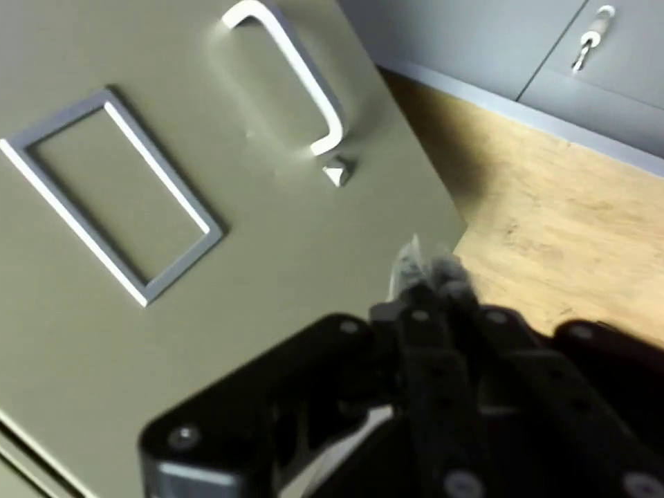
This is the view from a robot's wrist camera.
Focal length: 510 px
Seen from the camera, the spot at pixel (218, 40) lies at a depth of 347 millimetres.
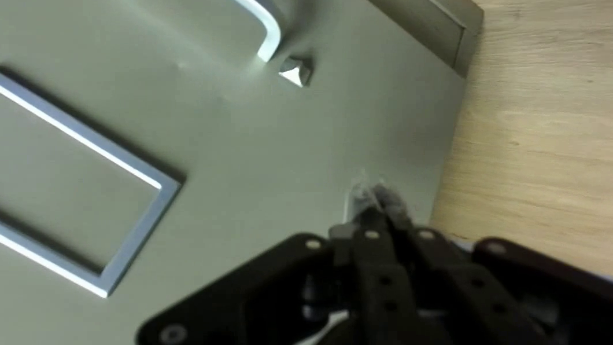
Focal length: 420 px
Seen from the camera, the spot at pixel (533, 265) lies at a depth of 113 millimetres.
